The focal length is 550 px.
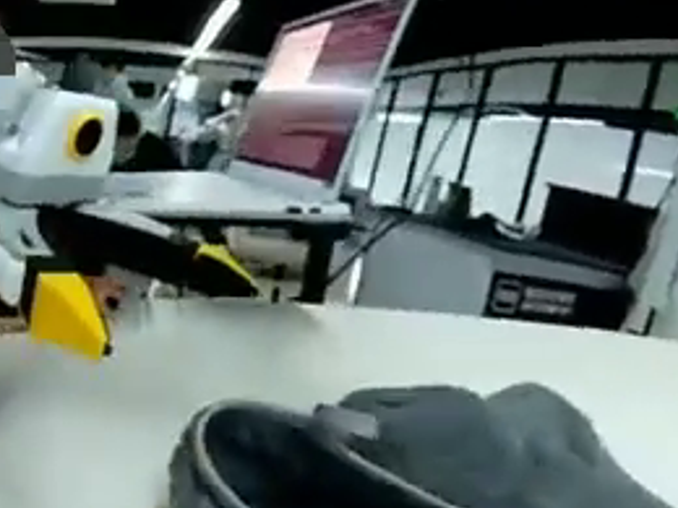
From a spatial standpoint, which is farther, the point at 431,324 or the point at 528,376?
the point at 431,324

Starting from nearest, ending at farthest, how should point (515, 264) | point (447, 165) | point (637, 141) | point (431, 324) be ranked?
point (431, 324)
point (515, 264)
point (637, 141)
point (447, 165)

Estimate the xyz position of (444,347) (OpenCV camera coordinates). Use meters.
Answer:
(0.119, 0.106, 0.606)

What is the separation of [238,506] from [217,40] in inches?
260.12

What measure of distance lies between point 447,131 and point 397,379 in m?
5.543

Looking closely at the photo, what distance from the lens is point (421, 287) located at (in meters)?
2.679

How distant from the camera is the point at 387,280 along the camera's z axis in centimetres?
300.1

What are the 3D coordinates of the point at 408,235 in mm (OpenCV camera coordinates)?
(350, -96, 2826)

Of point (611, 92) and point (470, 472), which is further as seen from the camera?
point (611, 92)

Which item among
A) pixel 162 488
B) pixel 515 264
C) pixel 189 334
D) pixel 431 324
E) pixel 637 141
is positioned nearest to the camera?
pixel 162 488

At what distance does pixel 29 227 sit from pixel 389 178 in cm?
641.7

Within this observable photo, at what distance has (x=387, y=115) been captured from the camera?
270.33 inches

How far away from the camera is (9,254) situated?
23.1cm

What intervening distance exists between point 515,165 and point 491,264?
2.765 m

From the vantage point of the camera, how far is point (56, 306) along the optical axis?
21.3 centimetres

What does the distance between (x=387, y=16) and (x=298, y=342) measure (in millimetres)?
355

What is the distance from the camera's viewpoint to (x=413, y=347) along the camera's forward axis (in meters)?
0.586

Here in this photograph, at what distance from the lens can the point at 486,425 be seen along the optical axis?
11.45 inches

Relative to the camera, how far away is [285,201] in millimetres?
543

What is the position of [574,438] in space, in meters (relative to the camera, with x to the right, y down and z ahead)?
(0.148, 0.113, 0.307)

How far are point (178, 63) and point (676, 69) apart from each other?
5367mm

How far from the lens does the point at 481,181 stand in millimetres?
5086

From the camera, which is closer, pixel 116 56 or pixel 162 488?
pixel 162 488
